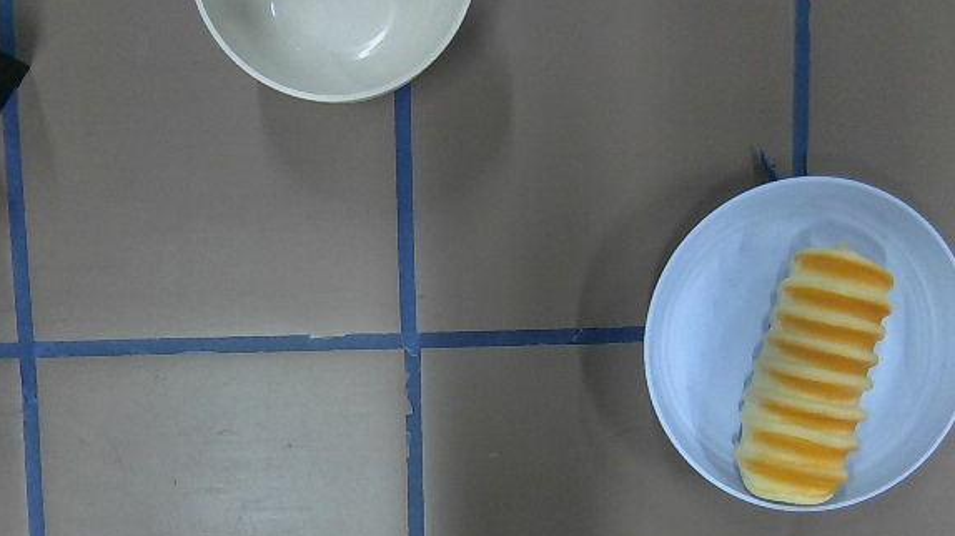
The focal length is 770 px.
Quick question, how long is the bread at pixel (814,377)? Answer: around 15.2 cm
